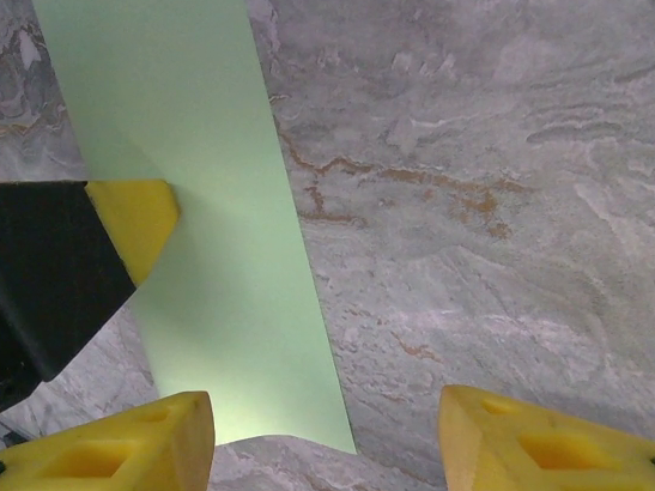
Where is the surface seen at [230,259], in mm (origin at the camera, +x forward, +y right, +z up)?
(178, -37, -5)

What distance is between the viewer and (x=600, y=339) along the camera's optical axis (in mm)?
104

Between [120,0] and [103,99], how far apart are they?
4.4cm

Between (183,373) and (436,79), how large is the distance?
184 mm

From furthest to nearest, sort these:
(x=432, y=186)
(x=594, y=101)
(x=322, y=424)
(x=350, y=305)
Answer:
(x=322, y=424) > (x=350, y=305) > (x=432, y=186) > (x=594, y=101)

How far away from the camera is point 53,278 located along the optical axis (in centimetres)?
12.9

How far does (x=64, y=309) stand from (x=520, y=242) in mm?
123

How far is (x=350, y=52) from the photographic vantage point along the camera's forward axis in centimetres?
12.1

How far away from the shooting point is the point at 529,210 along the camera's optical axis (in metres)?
0.105

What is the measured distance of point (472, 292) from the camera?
0.394 feet

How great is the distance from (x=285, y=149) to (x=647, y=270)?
98mm

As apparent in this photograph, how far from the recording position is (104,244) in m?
0.138

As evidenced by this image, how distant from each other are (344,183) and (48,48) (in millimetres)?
178

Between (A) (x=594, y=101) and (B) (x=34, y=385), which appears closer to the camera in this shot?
(A) (x=594, y=101)

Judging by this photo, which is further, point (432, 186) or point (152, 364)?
point (152, 364)

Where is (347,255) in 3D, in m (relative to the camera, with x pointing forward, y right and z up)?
(0.142, 0.006, -0.003)

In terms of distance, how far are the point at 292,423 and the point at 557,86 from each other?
15.0cm

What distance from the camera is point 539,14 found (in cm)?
9.2

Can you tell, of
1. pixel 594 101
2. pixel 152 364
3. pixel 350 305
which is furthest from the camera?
pixel 152 364

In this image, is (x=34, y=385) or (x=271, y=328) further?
(x=271, y=328)

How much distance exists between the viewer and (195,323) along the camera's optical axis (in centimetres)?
20.8

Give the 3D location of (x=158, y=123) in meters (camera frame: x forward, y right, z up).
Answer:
(0.181, -0.066, 0.048)

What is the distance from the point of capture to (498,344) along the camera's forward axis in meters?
0.120
